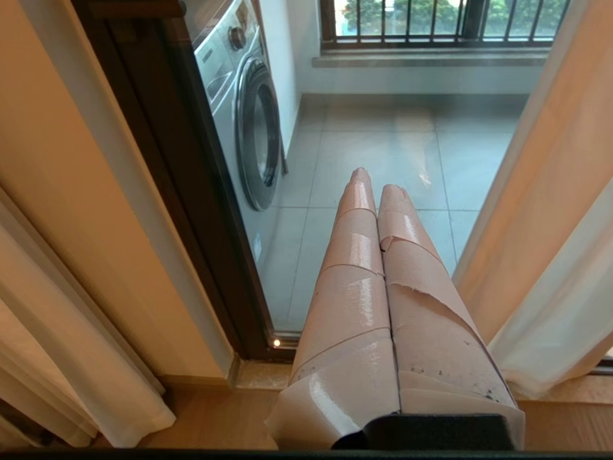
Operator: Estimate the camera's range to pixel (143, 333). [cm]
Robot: roughly 99.0 cm
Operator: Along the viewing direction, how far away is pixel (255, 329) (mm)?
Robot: roughly 1158 mm
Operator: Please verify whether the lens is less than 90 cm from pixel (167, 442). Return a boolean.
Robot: false
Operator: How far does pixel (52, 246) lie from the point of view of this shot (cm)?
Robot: roughly 77.9 cm
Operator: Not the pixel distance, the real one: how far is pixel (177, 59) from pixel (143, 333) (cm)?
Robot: roughly 64.7 cm
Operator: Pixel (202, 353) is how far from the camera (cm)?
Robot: roughly 106.1 cm
